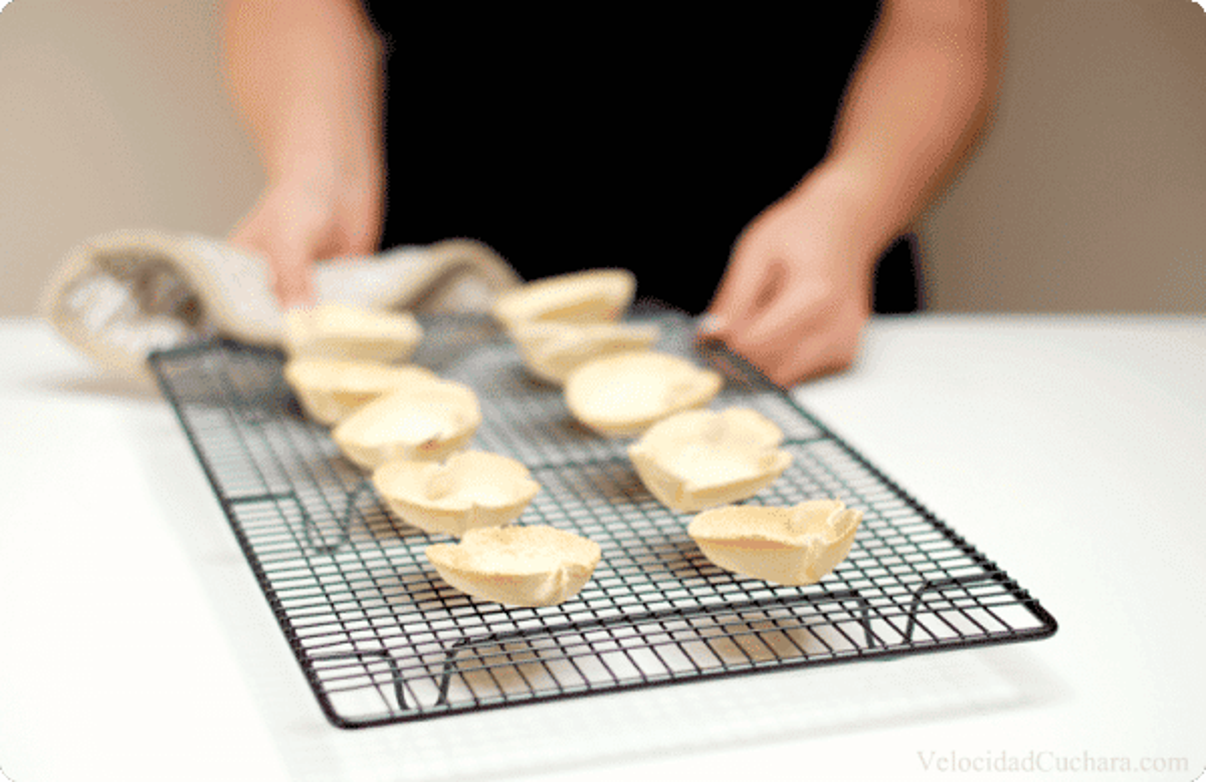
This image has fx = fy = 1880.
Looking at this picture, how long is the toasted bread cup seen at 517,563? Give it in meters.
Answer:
0.066m.
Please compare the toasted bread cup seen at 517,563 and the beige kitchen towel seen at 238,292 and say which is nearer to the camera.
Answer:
The toasted bread cup.
